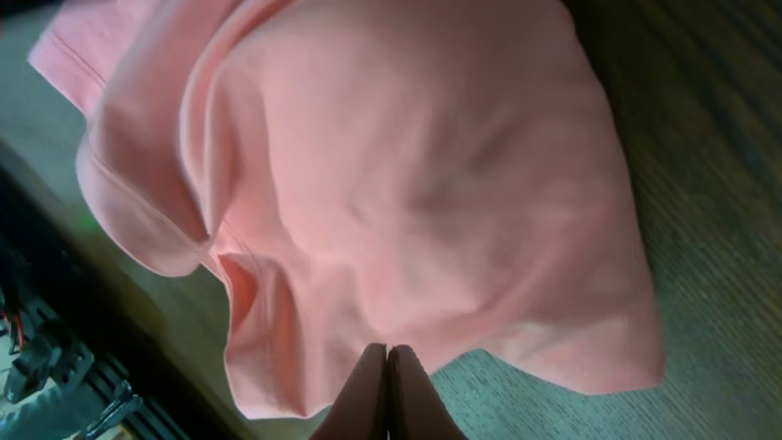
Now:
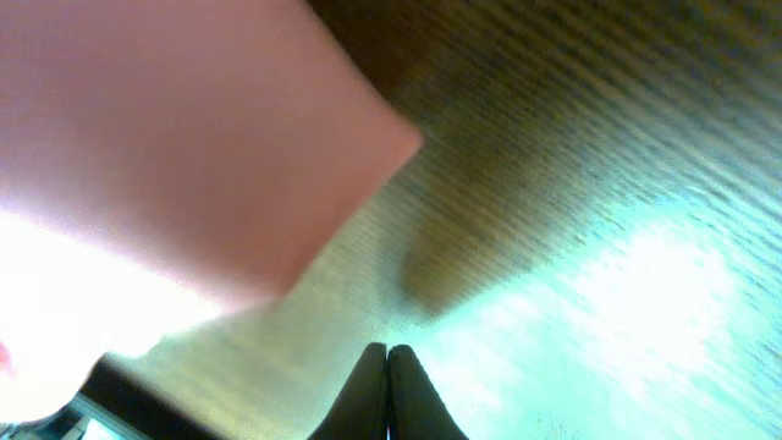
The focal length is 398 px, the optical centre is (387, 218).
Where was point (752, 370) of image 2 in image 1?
out of view
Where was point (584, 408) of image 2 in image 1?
out of view
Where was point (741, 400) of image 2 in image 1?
out of view
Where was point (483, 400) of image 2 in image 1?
out of view
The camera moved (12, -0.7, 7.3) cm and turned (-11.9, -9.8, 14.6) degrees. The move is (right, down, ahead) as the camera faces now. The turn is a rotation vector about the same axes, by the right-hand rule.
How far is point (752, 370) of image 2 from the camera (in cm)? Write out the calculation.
Match in image 1: out of view, so can't triangulate
Estimated depth ≈ 6.8 cm
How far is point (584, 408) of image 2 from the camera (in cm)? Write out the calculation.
Match in image 1: out of view, so can't triangulate
Estimated depth ≈ 9.0 cm
